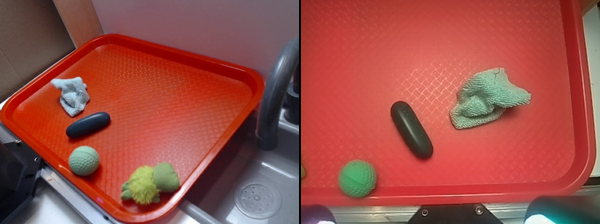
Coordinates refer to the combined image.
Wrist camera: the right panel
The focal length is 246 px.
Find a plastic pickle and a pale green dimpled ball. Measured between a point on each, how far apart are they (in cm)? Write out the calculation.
Plastic pickle: at (411, 130), depth ≈ 26.4 cm
Pale green dimpled ball: at (357, 177), depth ≈ 25.1 cm
Gap across the image ≈ 7.4 cm
Depth gap = 26.4 - 25.1 = 1.3 cm
Total distance = sqrt(gap across the image^2 + depth gap^2) = sqrt(7.4^2 + 1.3^2) = 7.5 cm
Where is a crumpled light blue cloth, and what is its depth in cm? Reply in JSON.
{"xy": [486, 99], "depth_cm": 25.0}
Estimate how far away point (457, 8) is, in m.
0.291
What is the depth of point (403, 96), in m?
0.283
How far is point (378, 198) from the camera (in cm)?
26.4
